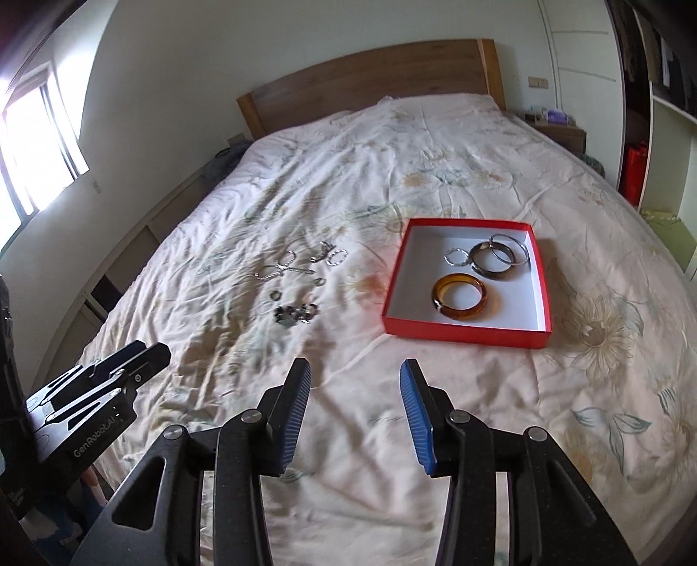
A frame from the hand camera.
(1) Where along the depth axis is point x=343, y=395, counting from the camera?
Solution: 12.1in.
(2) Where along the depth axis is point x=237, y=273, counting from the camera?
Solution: 20.0in.
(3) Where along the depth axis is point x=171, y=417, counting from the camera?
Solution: 11.9in.
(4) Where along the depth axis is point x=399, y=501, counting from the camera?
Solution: 7.9in.
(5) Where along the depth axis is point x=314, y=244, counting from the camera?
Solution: 21.2in.
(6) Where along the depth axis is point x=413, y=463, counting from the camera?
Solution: 8.8in.
